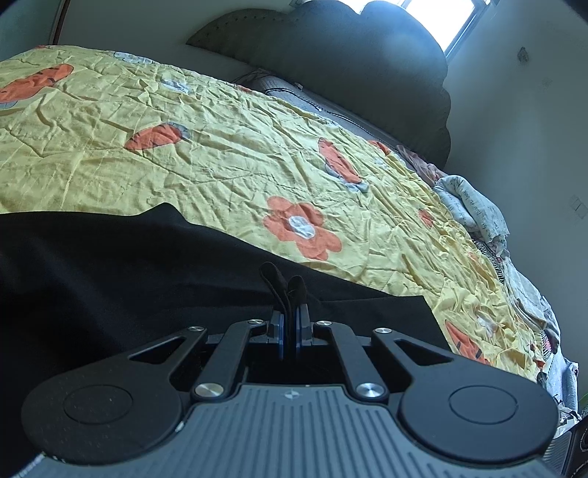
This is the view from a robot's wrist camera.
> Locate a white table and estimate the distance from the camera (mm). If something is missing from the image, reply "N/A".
N/A
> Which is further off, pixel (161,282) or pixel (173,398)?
Pixel (161,282)
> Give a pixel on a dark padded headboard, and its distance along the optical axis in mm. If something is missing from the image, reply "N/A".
(349,74), 1297 mm
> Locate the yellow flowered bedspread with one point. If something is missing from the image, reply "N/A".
(221,154)
